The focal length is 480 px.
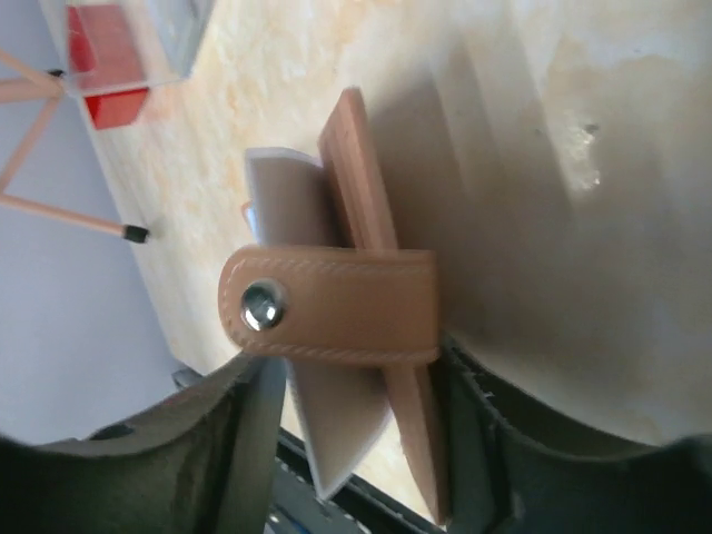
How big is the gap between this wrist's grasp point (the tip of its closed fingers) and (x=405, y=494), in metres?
0.112

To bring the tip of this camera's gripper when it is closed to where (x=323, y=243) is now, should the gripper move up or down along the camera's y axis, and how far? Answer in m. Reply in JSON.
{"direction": "up", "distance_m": 0.028}

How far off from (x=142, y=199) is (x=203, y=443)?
52.3 cm

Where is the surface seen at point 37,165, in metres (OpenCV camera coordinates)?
(-0.484, -0.155, 0.737)

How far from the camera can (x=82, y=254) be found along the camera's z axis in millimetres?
763

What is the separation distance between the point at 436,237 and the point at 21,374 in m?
0.797

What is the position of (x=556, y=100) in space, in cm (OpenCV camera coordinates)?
(4.2, -3.5, 9.9)

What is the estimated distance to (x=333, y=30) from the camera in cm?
15.3

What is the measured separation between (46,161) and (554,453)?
0.867 metres

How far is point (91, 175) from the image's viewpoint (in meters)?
0.773

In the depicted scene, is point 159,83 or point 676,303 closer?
point 676,303

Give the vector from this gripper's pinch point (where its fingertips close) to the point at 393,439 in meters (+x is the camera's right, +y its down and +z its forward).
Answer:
(0.017, 0.055, 0.063)

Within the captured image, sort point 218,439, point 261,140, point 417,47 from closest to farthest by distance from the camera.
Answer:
point 218,439
point 417,47
point 261,140

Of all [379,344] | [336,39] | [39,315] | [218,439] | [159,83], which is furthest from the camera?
[39,315]

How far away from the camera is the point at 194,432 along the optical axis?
0.238 feet

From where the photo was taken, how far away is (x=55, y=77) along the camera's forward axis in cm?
59.3

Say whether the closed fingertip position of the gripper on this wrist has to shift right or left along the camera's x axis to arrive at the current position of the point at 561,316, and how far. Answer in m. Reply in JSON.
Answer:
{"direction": "right", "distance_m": 0.050}

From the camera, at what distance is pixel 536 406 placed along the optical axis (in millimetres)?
86

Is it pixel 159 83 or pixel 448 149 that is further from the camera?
pixel 159 83

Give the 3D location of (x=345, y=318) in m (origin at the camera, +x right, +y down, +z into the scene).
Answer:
(-0.002, 0.010, 0.098)

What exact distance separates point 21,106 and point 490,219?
84.1cm

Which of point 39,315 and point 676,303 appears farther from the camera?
point 39,315

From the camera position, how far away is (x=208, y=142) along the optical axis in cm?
29.0

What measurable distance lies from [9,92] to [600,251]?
67.9 centimetres

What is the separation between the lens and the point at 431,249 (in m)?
0.148

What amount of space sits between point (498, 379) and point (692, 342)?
38 mm

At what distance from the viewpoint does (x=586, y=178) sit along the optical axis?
0.323 ft
